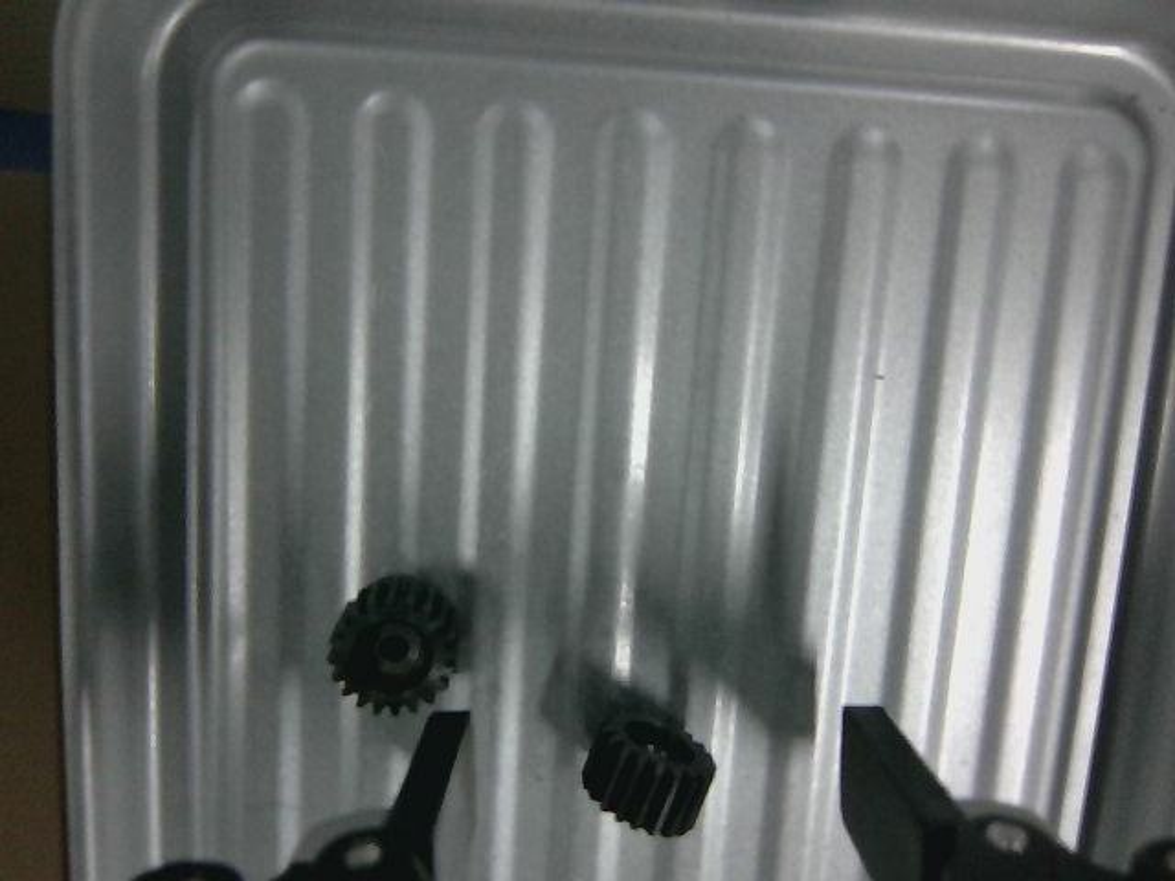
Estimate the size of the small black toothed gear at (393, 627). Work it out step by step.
Actual size: about 2.3 cm
Endpoints: (393, 575), (393, 713)
Size in pixels = 713 - 575 = 138 px
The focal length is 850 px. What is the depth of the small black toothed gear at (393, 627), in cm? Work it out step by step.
Distance from the camera = focal length * actual size / size in pixels = 850 * 2.3 / 138 = 14.2 cm
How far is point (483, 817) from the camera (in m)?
0.163
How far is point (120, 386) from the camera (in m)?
0.145
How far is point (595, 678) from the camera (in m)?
0.160
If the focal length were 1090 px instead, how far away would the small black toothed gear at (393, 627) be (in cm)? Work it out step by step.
Distance from the camera = focal length * actual size / size in pixels = 1090 * 2.3 / 138 = 18.2 cm
